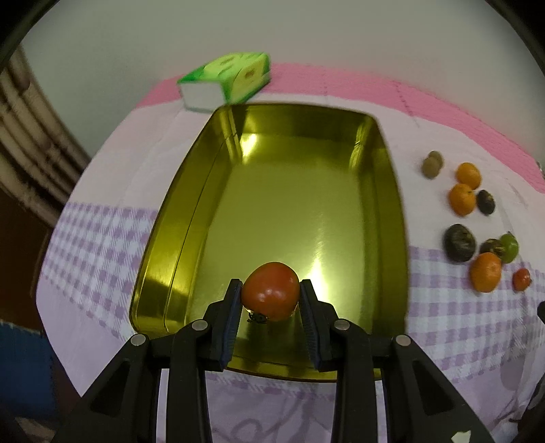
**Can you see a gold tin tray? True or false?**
true

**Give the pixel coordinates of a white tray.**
There isn't a white tray in this view.

